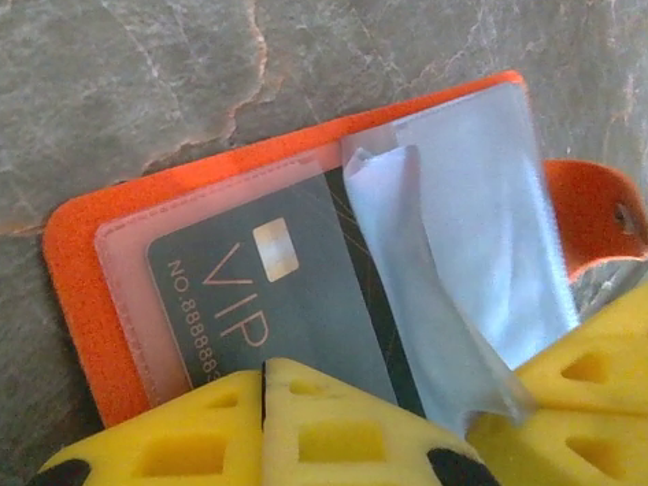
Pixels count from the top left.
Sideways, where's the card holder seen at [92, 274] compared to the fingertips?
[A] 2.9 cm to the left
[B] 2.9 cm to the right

[A]

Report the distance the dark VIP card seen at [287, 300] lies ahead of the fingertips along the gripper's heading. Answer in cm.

1.9 cm

